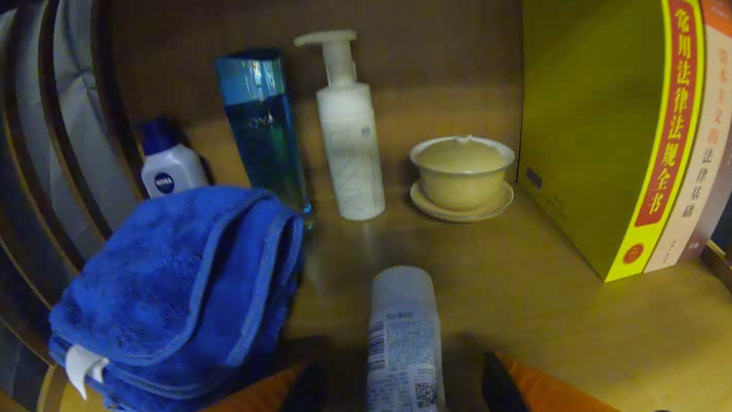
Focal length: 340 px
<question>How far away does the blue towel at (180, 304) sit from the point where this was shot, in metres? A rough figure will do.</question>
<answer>approx. 0.14 metres</answer>
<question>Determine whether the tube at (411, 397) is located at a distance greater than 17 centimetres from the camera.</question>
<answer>nope</answer>
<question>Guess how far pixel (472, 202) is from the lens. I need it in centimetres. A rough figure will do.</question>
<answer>approx. 26 centimetres</answer>
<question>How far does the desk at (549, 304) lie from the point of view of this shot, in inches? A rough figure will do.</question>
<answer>approx. 7 inches</answer>
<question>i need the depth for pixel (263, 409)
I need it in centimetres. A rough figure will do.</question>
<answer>approx. 9 centimetres</answer>
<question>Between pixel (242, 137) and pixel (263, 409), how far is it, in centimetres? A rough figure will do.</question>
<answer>approx. 21 centimetres</answer>
